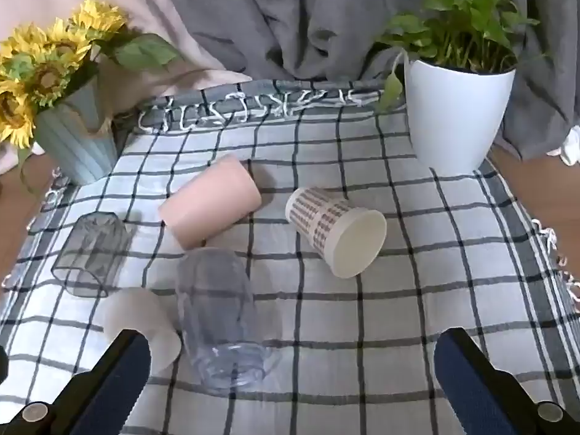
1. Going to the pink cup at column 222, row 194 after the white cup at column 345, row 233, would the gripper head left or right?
left
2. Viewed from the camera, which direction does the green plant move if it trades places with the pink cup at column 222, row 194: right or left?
left
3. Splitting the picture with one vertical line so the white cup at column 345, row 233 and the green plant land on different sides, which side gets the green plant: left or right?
right
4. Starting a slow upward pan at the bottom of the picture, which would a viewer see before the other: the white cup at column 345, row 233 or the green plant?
the white cup
